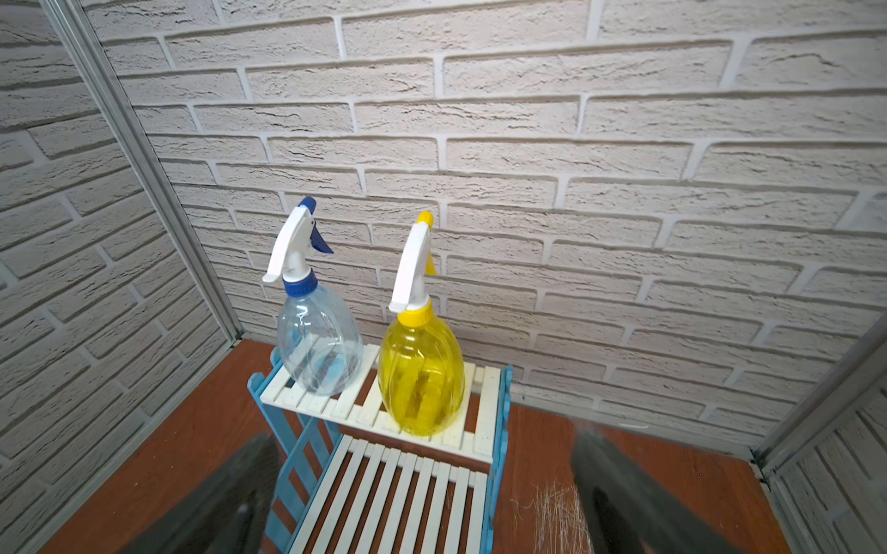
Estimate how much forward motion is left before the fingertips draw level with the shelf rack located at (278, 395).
Looks like 21.3 centimeters.

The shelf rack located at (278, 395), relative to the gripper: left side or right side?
Left, I think.

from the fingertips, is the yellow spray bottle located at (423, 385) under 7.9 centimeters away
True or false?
false

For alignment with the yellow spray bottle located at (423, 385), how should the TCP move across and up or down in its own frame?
It's 0.6 centimeters left and 12.7 centimeters down.

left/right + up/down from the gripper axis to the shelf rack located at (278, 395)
It's 18.4 centimeters left and 20.7 centimeters down in the gripper's frame.

